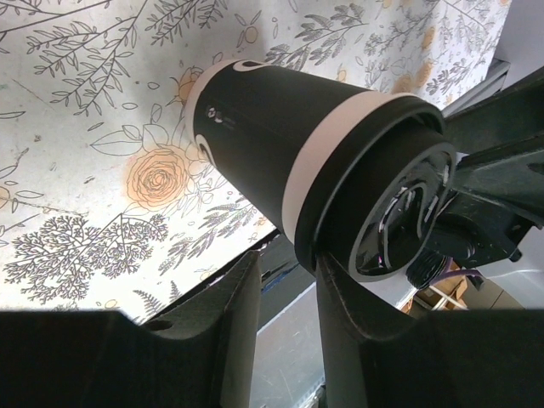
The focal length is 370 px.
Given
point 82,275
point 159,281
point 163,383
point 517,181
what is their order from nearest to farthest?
point 163,383, point 517,181, point 82,275, point 159,281

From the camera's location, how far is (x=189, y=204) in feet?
0.802

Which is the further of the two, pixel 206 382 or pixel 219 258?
pixel 219 258

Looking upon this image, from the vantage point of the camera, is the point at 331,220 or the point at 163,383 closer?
the point at 163,383

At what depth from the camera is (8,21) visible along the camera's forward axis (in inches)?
5.50

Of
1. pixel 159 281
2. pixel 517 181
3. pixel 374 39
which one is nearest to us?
pixel 517 181

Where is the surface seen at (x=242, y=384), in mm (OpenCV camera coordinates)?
(-7, 47, 94)

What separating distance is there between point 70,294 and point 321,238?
0.160 meters

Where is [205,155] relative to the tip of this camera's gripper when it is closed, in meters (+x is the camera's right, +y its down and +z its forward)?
(-0.044, -0.047, 0.057)

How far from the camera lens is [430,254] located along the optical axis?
2.266 feet

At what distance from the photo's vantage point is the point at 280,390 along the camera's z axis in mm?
555

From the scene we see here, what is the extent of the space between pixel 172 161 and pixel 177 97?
0.124 ft

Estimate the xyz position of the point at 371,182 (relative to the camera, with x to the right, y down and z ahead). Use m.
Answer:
(0.035, -0.008, 0.129)

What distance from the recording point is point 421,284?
73.7 cm

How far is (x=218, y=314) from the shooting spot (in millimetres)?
82

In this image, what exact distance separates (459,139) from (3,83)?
0.215 m

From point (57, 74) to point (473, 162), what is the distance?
0.610ft

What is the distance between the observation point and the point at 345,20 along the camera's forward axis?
257 millimetres

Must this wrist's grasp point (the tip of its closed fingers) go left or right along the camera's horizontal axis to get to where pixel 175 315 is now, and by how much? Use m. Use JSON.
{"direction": "left", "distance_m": 0.029}

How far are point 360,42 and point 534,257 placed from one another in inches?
10.01

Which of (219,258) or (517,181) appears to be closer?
(517,181)

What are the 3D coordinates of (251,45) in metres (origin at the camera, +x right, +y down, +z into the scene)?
(-0.012, -0.093, 0.215)

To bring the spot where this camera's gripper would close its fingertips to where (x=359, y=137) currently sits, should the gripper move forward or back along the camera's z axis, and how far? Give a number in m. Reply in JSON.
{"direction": "back", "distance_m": 0.021}

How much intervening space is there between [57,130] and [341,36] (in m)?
0.195

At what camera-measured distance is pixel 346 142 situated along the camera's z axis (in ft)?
0.424

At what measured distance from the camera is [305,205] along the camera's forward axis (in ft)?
0.444

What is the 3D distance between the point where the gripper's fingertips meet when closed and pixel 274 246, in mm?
192
